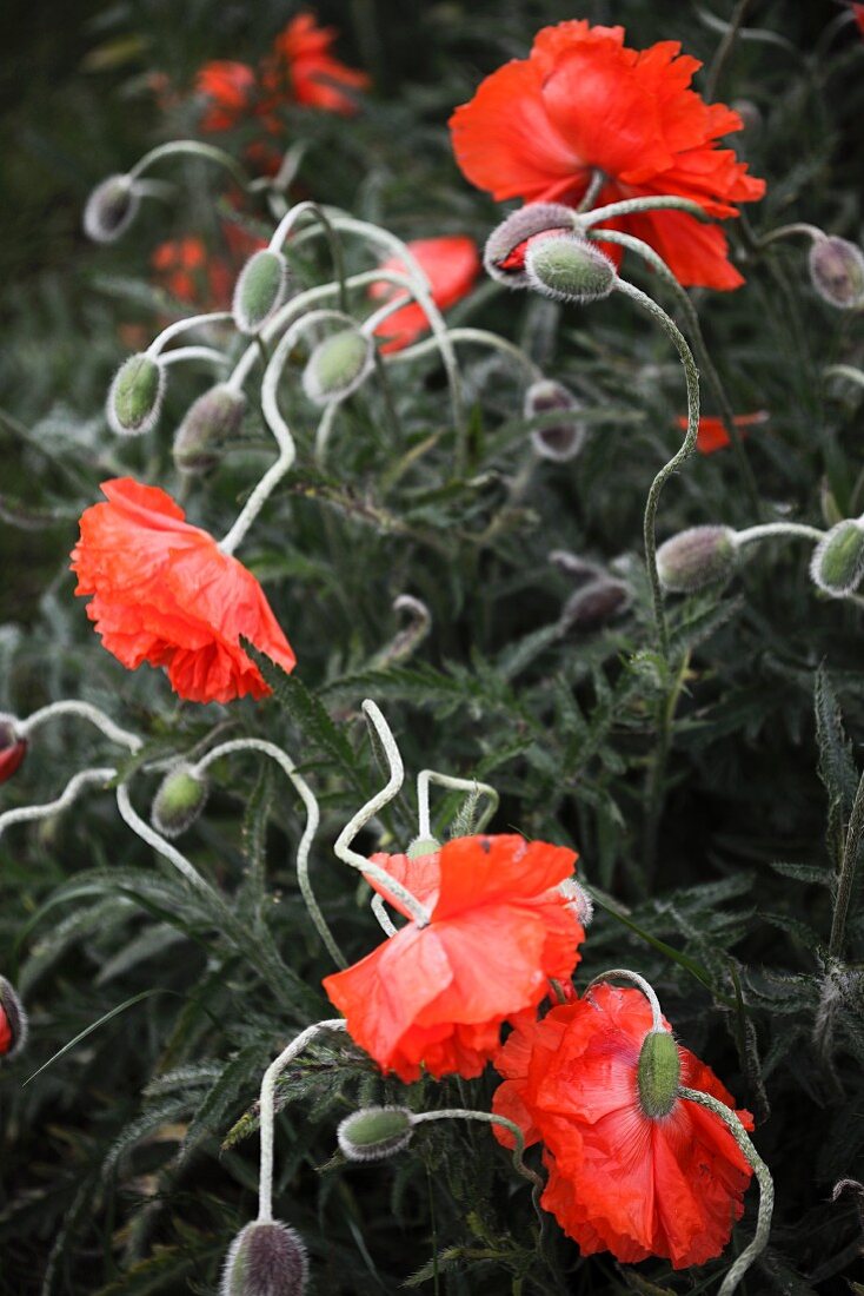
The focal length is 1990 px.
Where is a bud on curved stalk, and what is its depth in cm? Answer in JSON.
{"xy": [134, 396], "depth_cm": 61.3}
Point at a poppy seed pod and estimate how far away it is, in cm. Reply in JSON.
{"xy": [569, 269], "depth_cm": 54.2}
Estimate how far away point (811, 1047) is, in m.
0.587
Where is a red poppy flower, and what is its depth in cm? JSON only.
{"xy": [613, 139], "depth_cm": 58.9}
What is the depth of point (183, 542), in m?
0.562
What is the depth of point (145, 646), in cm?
55.6
